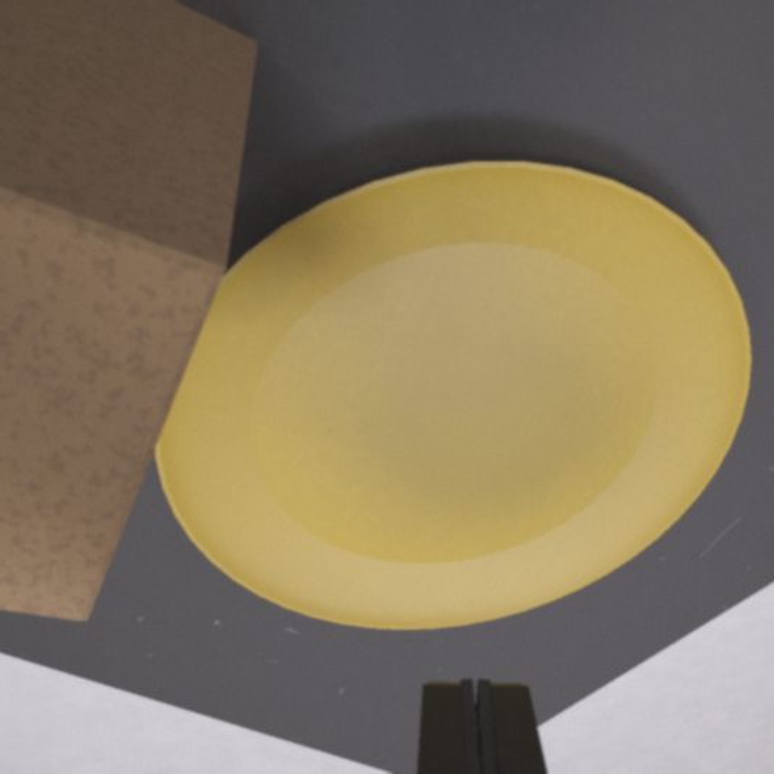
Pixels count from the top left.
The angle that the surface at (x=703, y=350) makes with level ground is 21°.
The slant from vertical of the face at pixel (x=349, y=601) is 66°.
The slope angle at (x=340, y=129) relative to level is 0°.
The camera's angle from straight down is 38°.
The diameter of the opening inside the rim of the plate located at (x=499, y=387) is 15 centimeters.
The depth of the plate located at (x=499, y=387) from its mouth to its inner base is 1 centimeter.
